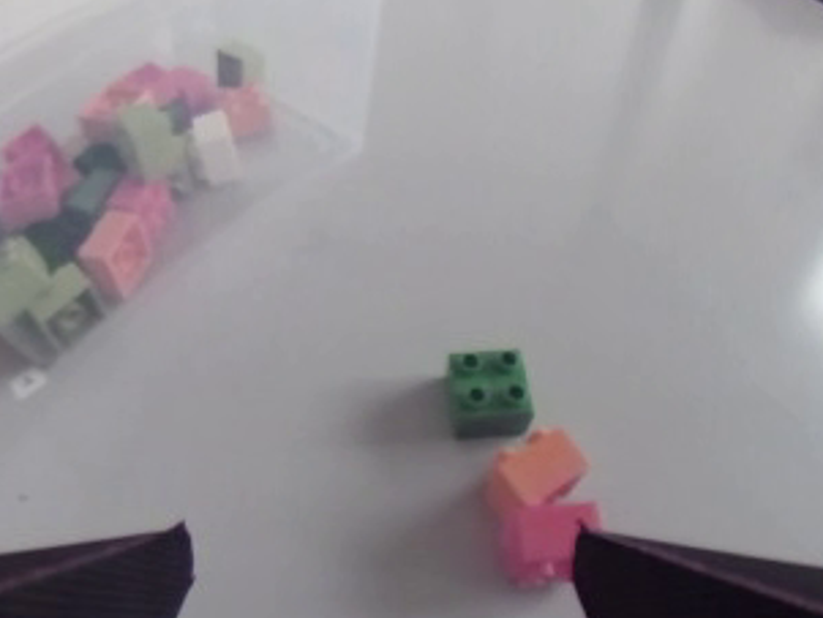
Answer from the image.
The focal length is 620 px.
For the green brick at (489,374), is its width over 0.02 metres? Yes or no? yes
Which lies at a shorter distance from the camera: the green brick at (489,374) or the pink brick at (543,526)? pink brick
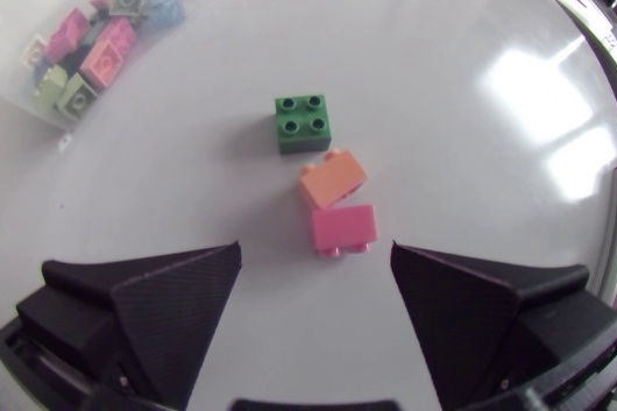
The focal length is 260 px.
For the orange brick at (332,179), is its width over 0.008 metres? Yes or no? yes
Which lies at a shorter distance from the camera: the pink brick at (345,228) or the green brick at (304,127)? pink brick
